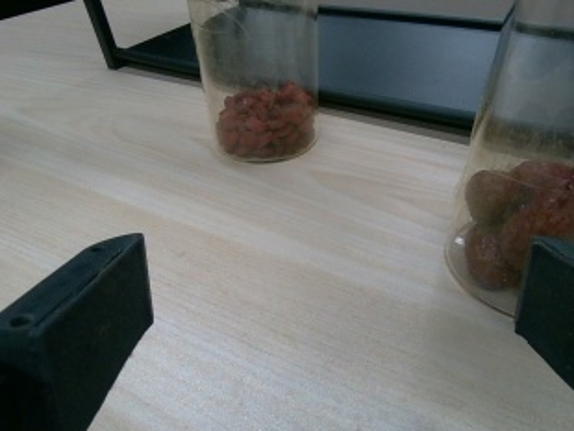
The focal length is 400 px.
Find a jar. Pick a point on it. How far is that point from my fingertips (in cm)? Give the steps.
Where the fingertips would meet: at (325, 245), depth: about 11.2 cm
Jar: at (254, 36), depth: about 19.3 cm
Ahead = object depth - fingertip depth = 19.3 - 11.2 = 8.1 cm
Right of the fingertips: about -2.8 cm
Down from the fingertips: about -9.6 cm
Straight-line distance = sqrt(ahead^2 + right^2 + down^2) = sqrt(8.1^2 + (-2.8)^2 + (-9.6)^2) = 12.9 cm
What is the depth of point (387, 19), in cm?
40.9
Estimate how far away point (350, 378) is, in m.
0.133
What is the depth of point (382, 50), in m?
0.347
